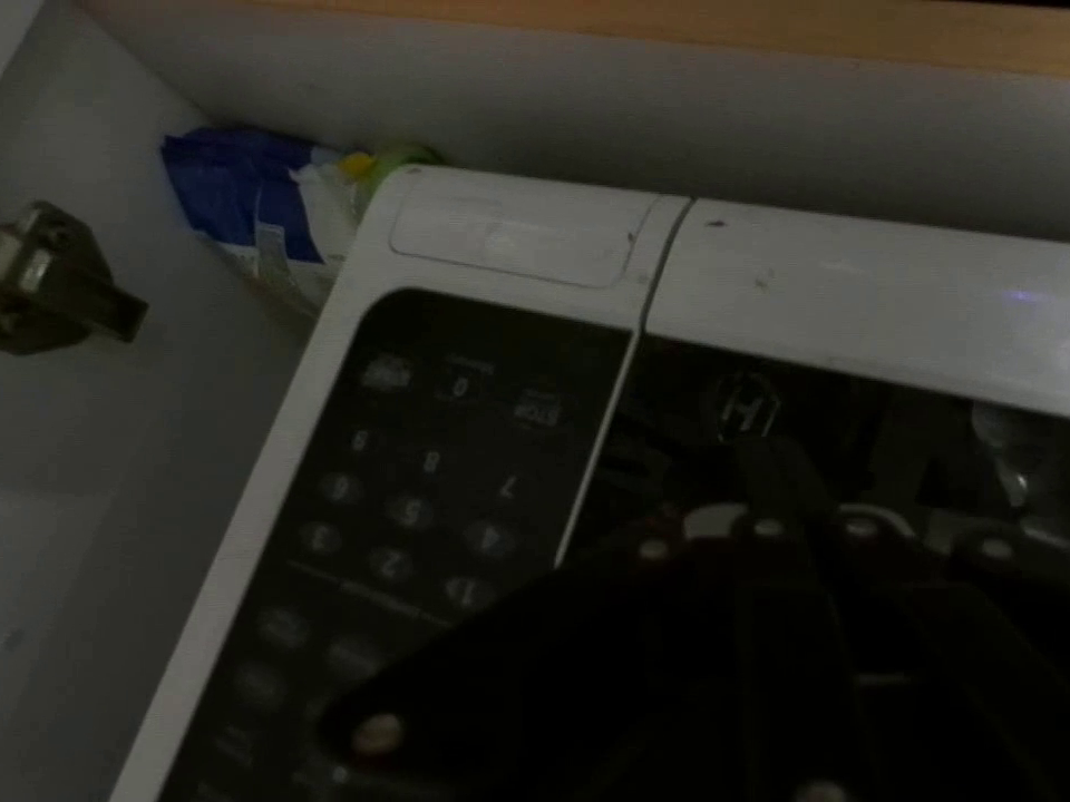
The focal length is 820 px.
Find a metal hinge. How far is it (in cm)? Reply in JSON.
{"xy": [47, 299], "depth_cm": 25.1}
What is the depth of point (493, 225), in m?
0.217
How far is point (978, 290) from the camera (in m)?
0.176
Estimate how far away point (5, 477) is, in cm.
27.5
